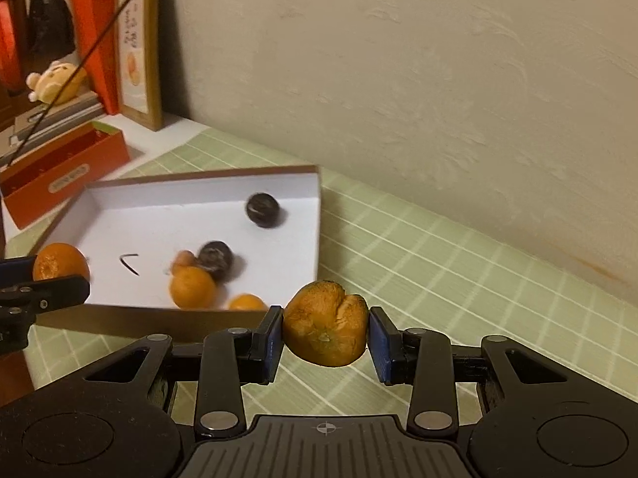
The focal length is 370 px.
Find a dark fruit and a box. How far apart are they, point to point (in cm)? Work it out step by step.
Dark fruit: at (263, 208), depth ≈ 39.3 cm
Box: at (48, 175), depth ≈ 45.4 cm
Gap across the image ≈ 37.3 cm
Depth gap = 45.4 - 39.3 = 6.1 cm
Distance = √(gap across the image² + depth gap²) = √(37.3² + 6.1²) = 37.8 cm
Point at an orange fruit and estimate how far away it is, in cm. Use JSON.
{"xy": [56, 259], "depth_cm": 18.9}
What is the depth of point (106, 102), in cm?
80.5
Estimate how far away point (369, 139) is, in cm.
45.2
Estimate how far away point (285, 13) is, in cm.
43.2
